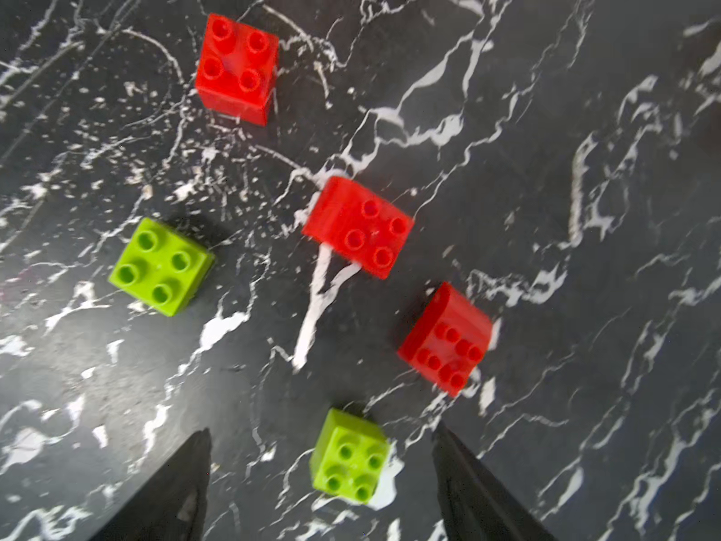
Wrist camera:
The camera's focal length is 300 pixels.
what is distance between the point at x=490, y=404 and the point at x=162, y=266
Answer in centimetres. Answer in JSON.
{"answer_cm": 19.9}

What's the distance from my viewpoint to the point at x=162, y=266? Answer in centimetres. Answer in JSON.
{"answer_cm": 12.8}

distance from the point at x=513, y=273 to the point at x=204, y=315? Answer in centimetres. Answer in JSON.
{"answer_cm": 18.0}

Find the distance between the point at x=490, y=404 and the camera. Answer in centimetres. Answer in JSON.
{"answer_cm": 19.8}

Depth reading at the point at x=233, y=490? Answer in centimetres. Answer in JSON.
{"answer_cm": 16.0}

